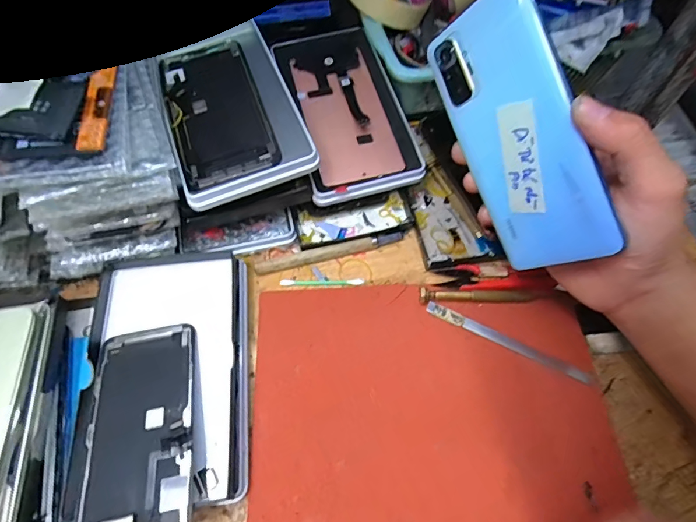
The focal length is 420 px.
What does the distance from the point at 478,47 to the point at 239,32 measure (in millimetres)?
232

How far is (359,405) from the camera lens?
0.307 meters

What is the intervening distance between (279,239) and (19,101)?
192mm

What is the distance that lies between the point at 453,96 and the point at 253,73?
0.180 m

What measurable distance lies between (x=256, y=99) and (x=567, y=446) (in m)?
0.351

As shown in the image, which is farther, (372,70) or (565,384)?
(372,70)

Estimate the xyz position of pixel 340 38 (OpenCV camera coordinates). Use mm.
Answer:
(-7, -219, 411)

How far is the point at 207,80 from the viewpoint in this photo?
35.8 cm

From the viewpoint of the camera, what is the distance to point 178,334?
0.313 meters

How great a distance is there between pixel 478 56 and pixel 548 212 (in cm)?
10.2

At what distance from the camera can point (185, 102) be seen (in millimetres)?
339

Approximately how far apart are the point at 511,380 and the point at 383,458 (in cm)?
10.9

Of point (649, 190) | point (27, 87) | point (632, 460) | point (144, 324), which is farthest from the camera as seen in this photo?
point (144, 324)

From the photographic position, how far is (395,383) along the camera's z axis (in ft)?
1.032

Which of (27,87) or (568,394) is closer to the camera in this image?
(27,87)

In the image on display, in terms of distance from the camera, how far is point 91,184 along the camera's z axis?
0.257m

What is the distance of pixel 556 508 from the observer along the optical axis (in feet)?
0.886

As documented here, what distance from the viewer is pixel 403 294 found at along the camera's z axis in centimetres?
34.6

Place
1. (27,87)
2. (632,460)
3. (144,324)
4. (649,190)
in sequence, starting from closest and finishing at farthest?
(649,190) → (27,87) → (632,460) → (144,324)

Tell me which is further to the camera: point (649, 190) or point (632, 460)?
point (632, 460)

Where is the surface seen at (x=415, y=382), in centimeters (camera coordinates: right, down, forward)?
(5.1, 9.1, 31.4)

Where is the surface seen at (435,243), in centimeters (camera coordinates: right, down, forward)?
(7.7, -1.6, 36.8)

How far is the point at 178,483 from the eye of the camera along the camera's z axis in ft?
0.843
